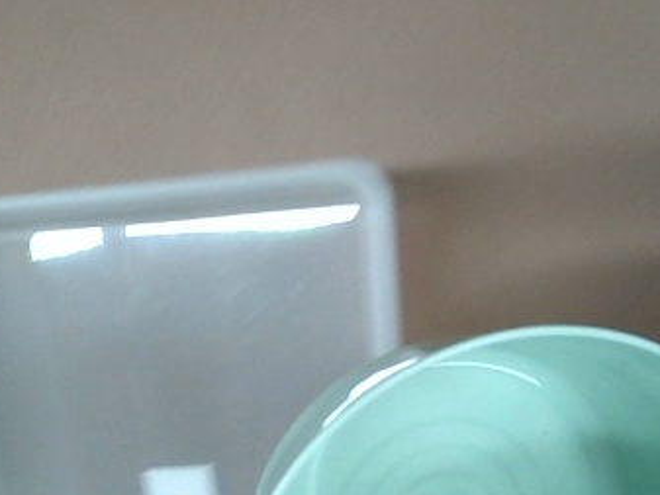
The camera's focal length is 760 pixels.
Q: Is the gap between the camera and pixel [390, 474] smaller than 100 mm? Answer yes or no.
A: No.
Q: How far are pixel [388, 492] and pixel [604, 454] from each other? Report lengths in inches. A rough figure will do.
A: 2 in.
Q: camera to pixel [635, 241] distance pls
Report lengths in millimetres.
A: 336 mm.
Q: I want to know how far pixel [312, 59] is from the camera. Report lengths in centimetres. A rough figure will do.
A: 35 cm.
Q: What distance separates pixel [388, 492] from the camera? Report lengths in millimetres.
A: 190 mm.
